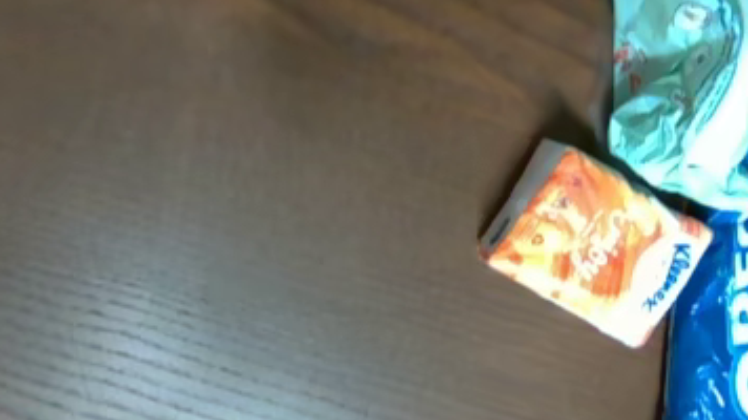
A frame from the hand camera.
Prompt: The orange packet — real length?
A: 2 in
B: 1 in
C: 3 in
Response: C: 3 in

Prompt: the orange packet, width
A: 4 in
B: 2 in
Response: B: 2 in

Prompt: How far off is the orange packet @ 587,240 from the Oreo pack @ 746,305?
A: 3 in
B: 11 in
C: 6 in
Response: A: 3 in

